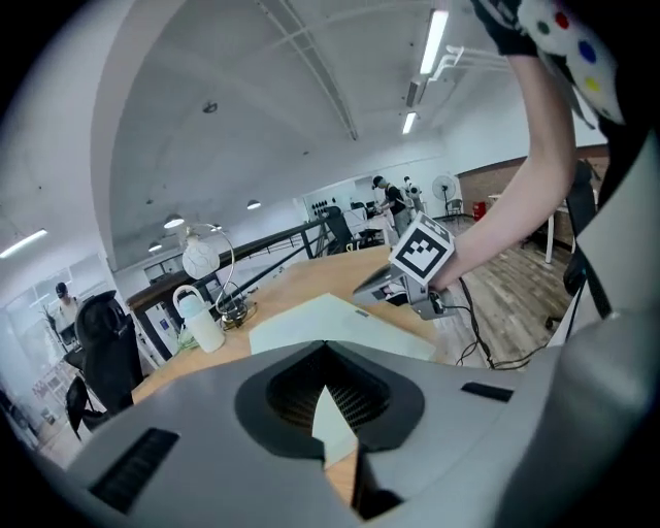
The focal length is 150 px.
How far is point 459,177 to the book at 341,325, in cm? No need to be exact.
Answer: 692 centimetres
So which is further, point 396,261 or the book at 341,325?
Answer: The book at 341,325
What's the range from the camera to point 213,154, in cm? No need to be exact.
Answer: 279 centimetres
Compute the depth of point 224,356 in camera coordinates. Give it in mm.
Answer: 366 millimetres
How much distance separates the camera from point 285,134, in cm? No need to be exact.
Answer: 332 centimetres
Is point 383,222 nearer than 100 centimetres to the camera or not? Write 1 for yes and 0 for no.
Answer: 0
